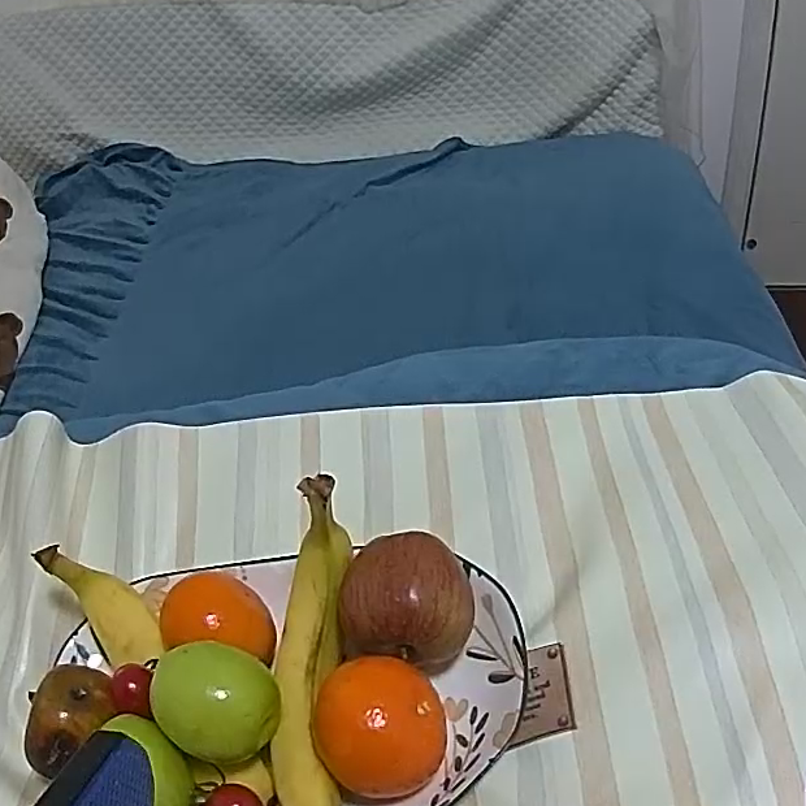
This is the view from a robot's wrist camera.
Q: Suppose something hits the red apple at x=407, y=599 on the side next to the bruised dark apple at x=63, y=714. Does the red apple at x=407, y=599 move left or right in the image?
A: right
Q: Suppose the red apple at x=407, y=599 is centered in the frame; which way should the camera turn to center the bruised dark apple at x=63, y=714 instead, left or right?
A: left
